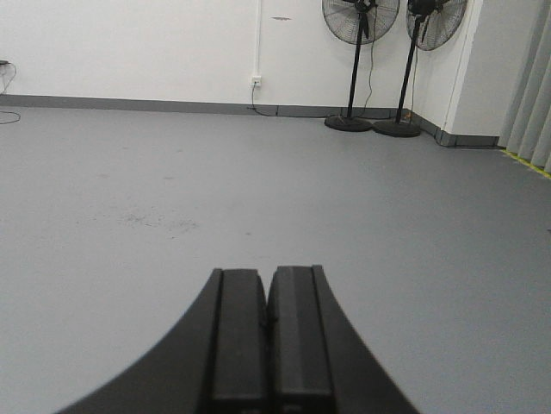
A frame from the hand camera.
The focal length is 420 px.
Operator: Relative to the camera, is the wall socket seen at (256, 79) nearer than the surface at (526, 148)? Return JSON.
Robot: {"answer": false}
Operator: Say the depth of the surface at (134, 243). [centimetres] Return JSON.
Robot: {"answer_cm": 176.0}
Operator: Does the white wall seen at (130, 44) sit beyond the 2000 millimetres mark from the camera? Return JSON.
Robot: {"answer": true}
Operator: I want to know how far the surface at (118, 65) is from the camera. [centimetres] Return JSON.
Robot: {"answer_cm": 342.1}
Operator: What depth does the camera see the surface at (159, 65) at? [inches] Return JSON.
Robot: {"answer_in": 135.9}
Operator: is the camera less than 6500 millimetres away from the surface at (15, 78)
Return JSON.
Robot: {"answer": true}
